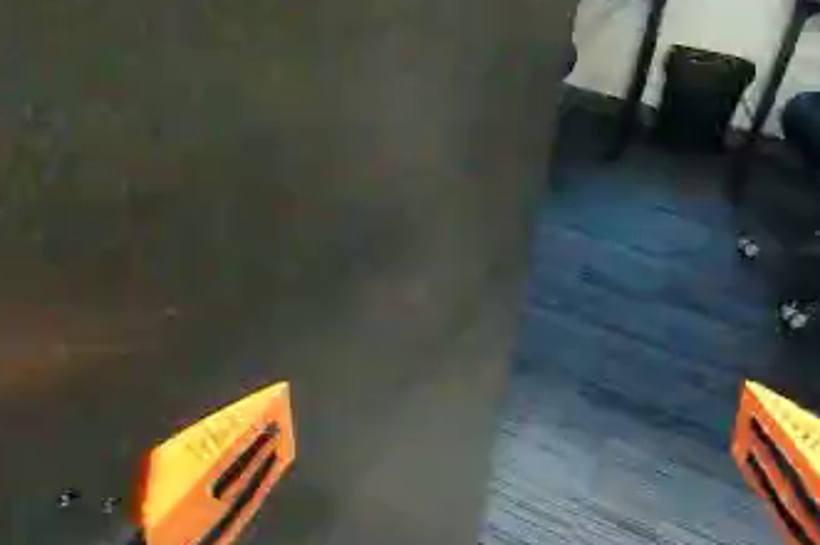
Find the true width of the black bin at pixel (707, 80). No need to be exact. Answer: 32 centimeters
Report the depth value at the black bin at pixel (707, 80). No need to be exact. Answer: 250 centimeters
